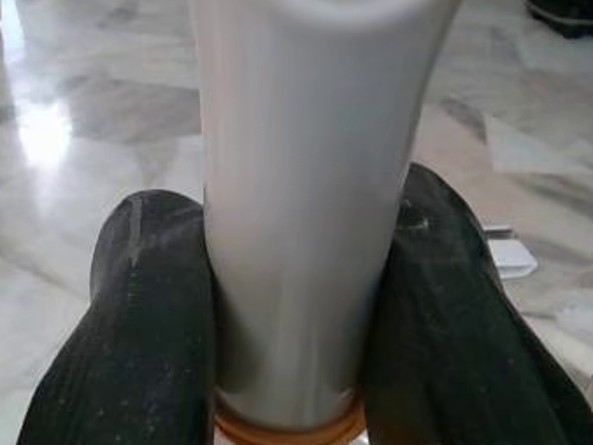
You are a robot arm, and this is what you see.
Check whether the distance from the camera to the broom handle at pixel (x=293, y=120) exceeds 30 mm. Yes.
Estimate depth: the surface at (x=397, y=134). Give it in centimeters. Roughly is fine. 7 cm or so.
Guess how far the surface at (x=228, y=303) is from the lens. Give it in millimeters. It's about 80 mm away.
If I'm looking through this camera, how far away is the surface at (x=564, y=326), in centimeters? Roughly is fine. It's 120 cm away.
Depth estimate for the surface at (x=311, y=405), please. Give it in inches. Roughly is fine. Somewhere near 4 in.
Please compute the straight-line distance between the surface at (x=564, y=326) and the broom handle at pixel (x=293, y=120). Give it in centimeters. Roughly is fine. Just about 122 cm.
